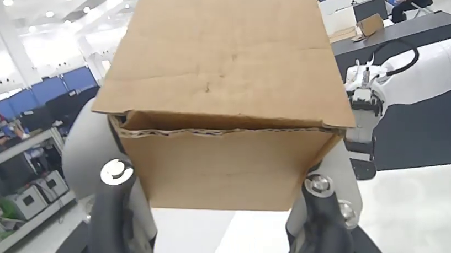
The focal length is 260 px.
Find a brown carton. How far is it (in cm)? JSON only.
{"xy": [221, 95], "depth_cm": 8.4}
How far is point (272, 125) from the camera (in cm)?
8.2
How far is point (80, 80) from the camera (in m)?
5.743
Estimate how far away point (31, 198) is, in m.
2.559
